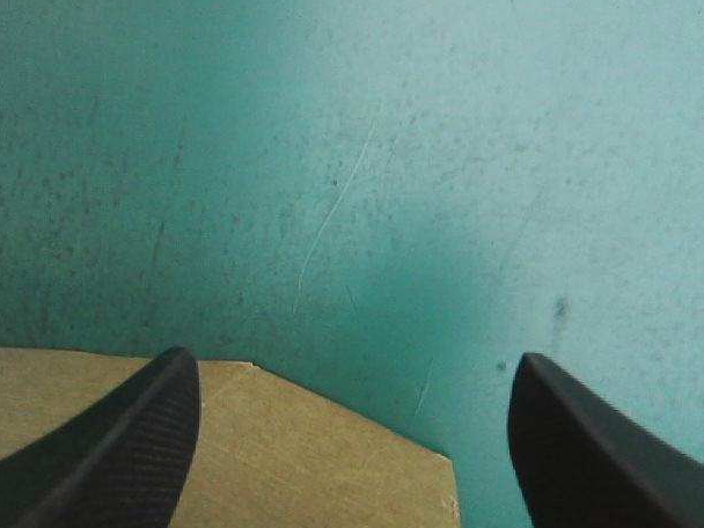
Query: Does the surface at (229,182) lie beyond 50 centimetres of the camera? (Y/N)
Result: N
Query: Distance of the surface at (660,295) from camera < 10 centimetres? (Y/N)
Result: N
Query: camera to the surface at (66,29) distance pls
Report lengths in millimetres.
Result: 282 millimetres
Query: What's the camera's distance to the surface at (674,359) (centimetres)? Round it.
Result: 26 centimetres
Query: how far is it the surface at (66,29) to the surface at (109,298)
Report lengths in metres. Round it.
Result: 0.14 metres
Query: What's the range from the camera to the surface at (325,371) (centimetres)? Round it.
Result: 28 centimetres
